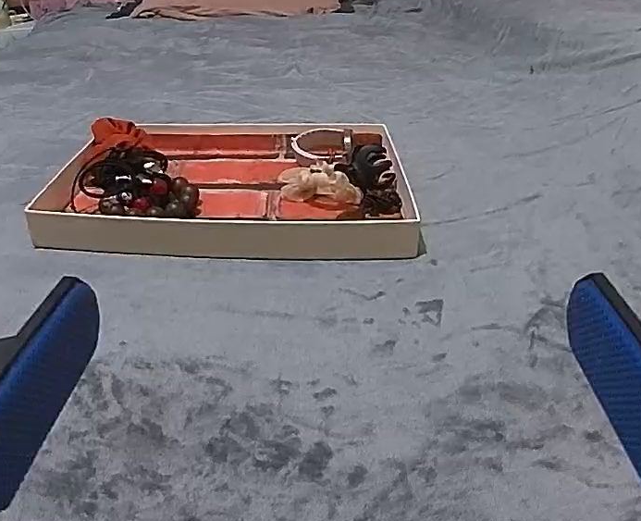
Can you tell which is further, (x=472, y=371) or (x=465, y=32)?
(x=465, y=32)

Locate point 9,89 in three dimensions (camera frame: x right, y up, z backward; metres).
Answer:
(-0.574, 0.284, -0.905)

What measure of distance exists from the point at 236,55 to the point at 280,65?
0.437 feet

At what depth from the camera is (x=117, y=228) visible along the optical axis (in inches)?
17.35

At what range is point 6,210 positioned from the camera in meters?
0.51

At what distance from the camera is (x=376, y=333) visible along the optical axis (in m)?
0.37

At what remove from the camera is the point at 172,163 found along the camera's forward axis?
0.62 m

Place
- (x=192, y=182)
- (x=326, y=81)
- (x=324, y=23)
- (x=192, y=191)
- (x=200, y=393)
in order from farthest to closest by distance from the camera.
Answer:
1. (x=324, y=23)
2. (x=326, y=81)
3. (x=192, y=182)
4. (x=192, y=191)
5. (x=200, y=393)

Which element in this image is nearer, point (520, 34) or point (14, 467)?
point (14, 467)

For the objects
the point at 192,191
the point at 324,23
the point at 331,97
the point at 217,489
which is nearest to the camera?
the point at 217,489

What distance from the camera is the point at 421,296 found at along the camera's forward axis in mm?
407

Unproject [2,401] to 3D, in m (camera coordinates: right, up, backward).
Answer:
(-0.046, -0.023, -0.074)

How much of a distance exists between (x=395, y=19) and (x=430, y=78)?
2.173 feet

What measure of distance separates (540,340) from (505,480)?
0.374 ft

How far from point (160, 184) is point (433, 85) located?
554 mm

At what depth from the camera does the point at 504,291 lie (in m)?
0.40

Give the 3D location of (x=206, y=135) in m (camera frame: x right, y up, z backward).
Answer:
(-0.132, 0.142, -0.643)

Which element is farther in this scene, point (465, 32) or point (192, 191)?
point (465, 32)

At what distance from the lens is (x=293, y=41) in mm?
1238

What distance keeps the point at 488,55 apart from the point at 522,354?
0.87m

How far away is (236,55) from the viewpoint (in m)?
1.11

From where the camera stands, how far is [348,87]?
0.89m

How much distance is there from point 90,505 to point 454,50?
1.12 meters
